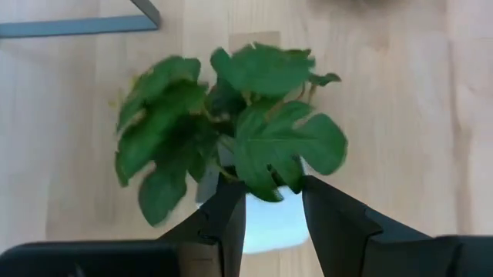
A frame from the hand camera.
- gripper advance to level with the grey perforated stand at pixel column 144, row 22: 7.1 inches
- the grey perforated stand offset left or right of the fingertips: Left: 4.6 inches
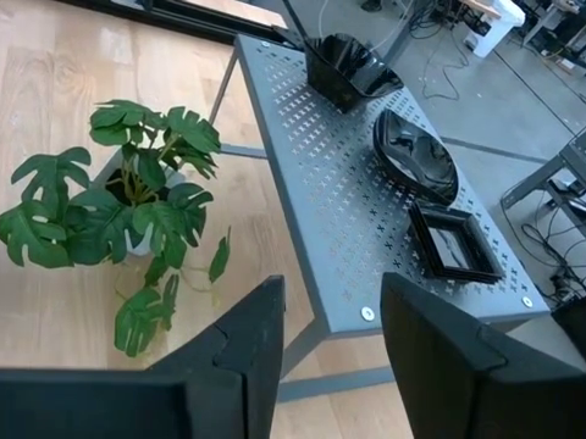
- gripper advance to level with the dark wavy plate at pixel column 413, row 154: 10.2 inches
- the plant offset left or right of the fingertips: Left: 6.6 inches
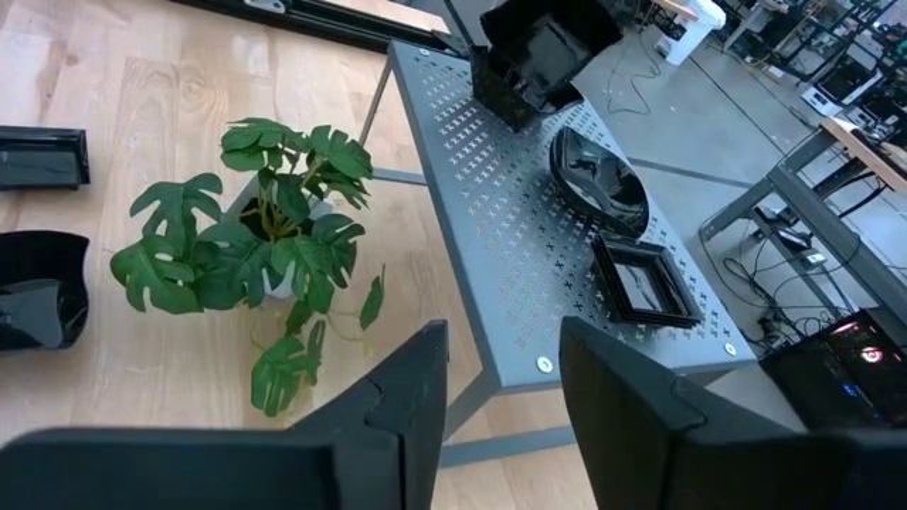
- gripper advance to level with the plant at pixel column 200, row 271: 6.4 inches
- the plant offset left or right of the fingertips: Left: 6.6 inches
